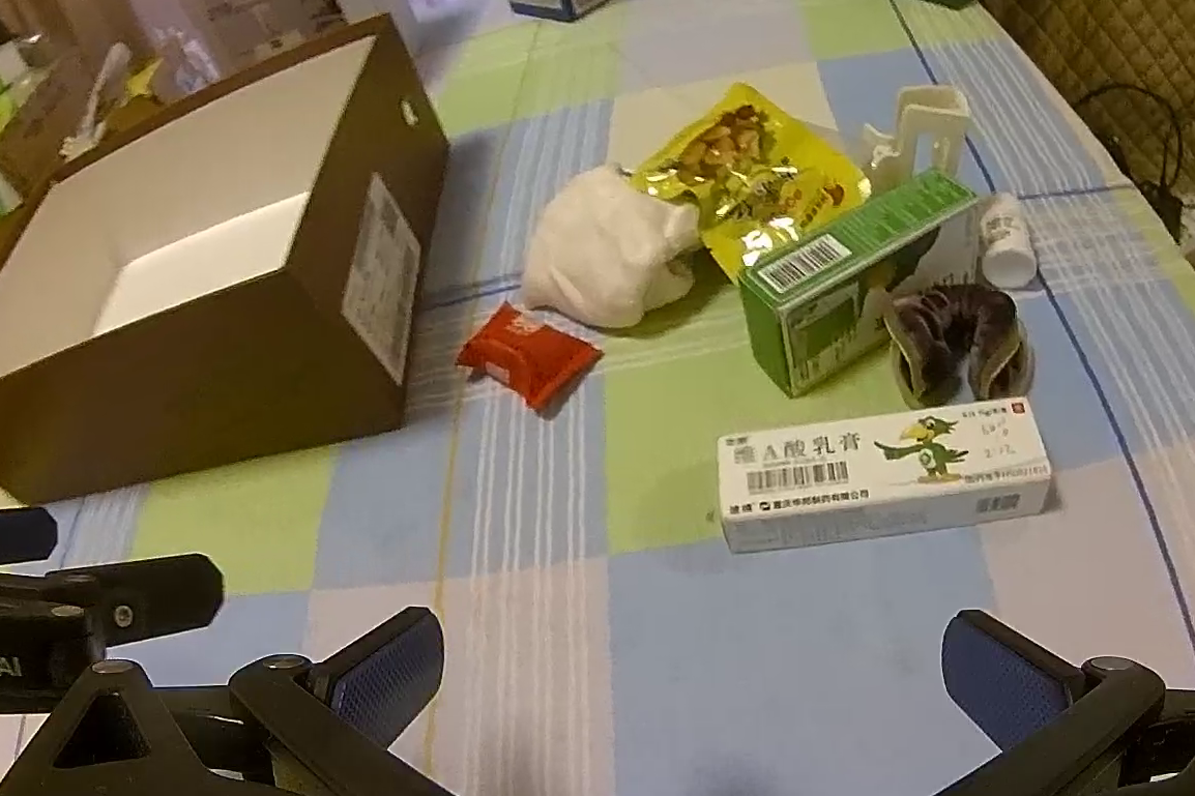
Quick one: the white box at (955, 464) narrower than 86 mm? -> yes
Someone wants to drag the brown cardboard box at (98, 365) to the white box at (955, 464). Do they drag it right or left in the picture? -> right
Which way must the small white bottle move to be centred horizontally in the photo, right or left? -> left
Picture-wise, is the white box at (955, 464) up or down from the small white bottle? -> down
